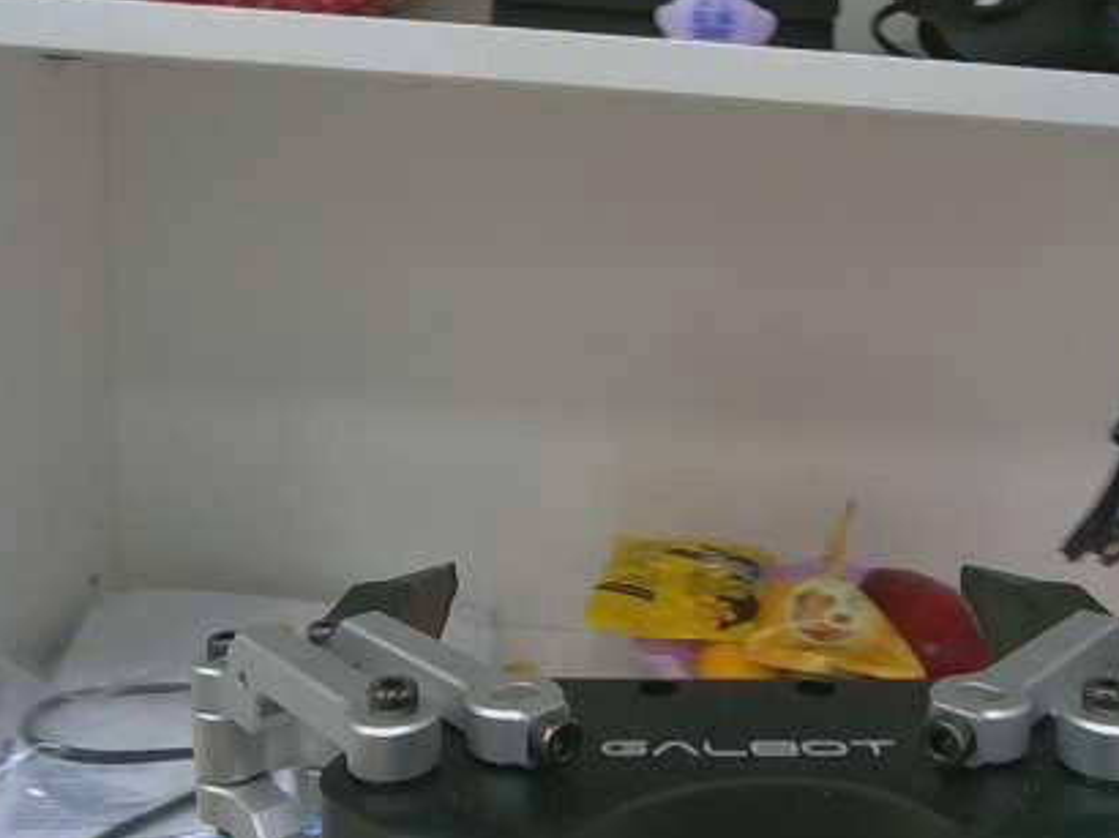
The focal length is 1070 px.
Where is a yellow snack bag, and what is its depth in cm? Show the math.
Location: (675, 590)
Opposite edges: (597, 585), (758, 594)
Size in the image = √((758 - 597)² + (594 - 585)²) = 161 px
Actual size ≈ 8.4 cm
Depth = focal length · actual size / size in the image = 1070 · 8.4 / 161 = 55.8 cm
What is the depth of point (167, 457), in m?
0.65
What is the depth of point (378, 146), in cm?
61.0
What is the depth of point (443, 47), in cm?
36.9
